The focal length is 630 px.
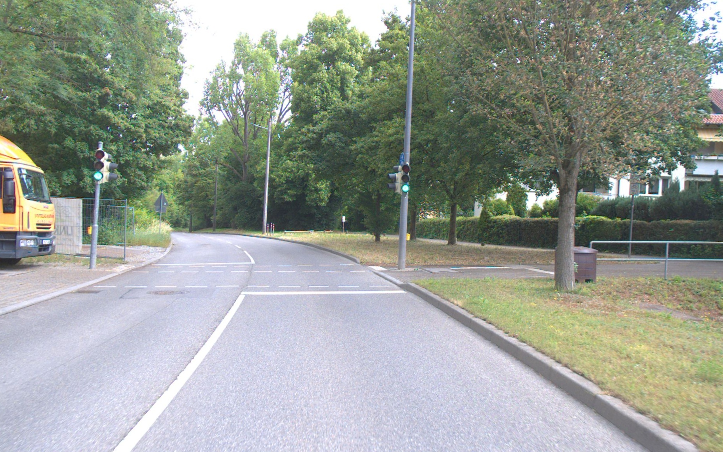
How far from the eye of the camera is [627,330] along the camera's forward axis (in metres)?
7.82

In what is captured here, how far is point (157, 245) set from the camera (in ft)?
106

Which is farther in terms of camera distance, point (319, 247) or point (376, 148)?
point (319, 247)

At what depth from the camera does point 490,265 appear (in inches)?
820

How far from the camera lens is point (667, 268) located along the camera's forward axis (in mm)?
19089

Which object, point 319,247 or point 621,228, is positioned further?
point 319,247

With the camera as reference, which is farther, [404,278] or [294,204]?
[294,204]

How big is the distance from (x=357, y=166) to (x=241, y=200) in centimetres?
4515

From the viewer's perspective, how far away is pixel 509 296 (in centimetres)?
1119

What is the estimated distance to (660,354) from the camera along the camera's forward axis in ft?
21.1

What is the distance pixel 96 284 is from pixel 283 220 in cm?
5240

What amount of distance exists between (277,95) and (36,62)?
196 feet

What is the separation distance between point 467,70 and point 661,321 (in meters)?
5.36

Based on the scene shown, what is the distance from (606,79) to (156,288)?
10.2 metres

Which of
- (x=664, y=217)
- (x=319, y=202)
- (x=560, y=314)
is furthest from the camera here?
(x=319, y=202)

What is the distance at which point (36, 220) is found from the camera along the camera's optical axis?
53.4 ft

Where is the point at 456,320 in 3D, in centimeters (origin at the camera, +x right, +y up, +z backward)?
(149, -141, -988)

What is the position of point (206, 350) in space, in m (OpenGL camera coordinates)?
(-1.82, -1.40, -7.45)

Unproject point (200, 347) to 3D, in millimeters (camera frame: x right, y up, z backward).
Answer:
(-1957, -1403, -7688)

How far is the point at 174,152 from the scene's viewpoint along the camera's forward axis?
33.1 meters

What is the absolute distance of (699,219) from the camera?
26191 millimetres

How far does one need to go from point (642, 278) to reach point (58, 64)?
16771 mm

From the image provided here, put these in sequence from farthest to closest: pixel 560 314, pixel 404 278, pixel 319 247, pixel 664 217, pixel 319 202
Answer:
pixel 319 202 > pixel 319 247 > pixel 664 217 > pixel 404 278 > pixel 560 314
